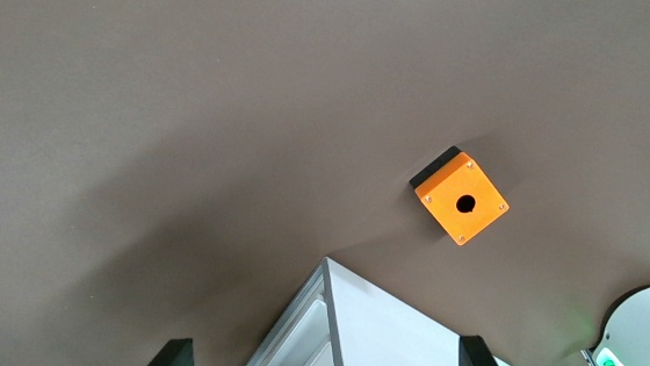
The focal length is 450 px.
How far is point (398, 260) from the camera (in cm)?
57.7
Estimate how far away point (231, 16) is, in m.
0.466
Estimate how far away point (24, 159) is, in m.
0.493
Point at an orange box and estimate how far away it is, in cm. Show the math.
Location: (453, 188)
Endpoints: (433, 162), (484, 228)
Size in pixels = √((484 - 433)² + (228 - 162)²) = 83 px
Real size ≈ 9.6 cm
Distance = focal length × real size / size in pixels = 450 × 9.6 / 83 = 52.0 cm
